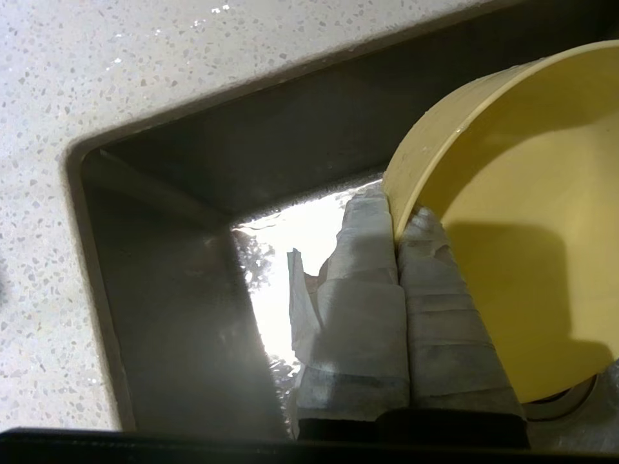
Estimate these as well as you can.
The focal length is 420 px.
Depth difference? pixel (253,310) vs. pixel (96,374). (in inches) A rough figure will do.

9 in.

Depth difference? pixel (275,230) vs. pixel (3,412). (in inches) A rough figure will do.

9 in.

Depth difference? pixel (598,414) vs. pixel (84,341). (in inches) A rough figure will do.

5 in.

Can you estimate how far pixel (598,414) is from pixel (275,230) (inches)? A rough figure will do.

15 in.

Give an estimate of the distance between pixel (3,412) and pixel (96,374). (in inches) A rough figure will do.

2 in.

